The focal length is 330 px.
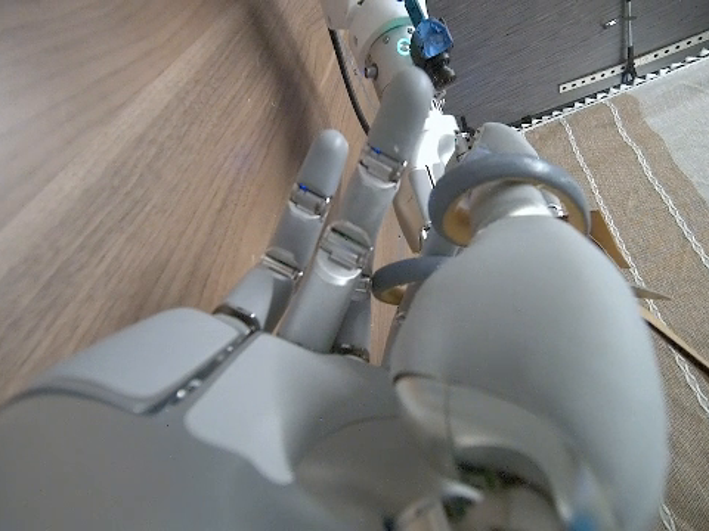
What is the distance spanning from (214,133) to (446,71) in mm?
174

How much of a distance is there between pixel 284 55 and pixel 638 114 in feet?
2.83

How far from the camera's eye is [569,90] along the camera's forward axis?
5.581 feet

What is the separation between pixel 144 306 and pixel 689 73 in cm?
116.0

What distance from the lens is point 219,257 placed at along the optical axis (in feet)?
0.75

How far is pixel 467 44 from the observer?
64.99 inches

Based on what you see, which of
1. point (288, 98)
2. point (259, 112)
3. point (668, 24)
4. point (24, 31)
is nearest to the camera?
point (24, 31)

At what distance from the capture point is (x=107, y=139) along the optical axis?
188 mm

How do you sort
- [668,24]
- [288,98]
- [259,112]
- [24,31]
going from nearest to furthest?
[24,31]
[259,112]
[288,98]
[668,24]

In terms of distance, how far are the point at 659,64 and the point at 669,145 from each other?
4.785 ft

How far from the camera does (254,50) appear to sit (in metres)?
0.32

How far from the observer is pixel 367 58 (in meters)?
0.29

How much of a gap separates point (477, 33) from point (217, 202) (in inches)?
73.48

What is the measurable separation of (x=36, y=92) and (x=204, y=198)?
8.1cm

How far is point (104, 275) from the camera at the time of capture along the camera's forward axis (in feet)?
0.56

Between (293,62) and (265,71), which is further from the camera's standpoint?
(293,62)

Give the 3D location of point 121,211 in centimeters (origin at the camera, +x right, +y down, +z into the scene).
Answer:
(-11.4, -2.4, 18.4)

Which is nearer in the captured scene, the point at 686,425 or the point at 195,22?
the point at 195,22

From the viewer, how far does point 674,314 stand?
0.49 meters

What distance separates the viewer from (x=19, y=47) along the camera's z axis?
6.55 inches

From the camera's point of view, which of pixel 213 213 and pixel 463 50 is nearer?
pixel 213 213

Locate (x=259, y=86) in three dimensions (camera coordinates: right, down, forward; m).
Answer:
(-0.082, -0.148, 0.316)

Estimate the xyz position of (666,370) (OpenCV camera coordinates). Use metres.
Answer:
(0.496, 0.155, 0.452)
